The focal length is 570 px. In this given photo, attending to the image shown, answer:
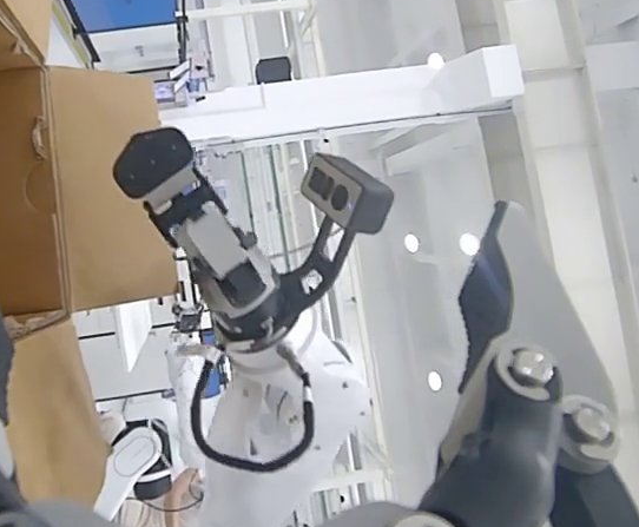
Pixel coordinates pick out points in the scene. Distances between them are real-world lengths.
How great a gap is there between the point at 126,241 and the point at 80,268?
4.7 centimetres

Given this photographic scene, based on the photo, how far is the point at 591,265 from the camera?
517.8 centimetres

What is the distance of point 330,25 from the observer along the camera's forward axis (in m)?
6.49

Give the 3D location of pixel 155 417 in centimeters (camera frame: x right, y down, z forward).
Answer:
(-61.4, 58.2, 213.6)

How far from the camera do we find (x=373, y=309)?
22.535 feet

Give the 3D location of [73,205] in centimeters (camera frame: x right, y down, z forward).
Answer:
(-21.5, -4.9, 46.9)

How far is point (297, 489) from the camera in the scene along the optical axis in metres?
0.49

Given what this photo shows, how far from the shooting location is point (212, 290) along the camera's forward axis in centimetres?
38.2

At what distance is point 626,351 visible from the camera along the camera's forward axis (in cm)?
531.5

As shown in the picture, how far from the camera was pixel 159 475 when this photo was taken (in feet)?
6.95

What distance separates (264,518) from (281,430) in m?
0.07

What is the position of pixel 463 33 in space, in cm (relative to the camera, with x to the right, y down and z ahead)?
(139.8, -221.9, 547.2)

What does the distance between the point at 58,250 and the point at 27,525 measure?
1.445 ft

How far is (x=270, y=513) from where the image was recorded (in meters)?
0.48

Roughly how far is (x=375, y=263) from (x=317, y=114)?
7.432 ft

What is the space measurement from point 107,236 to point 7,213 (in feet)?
0.29

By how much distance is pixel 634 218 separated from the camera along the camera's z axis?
16.457 feet

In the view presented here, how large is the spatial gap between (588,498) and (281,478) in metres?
0.42
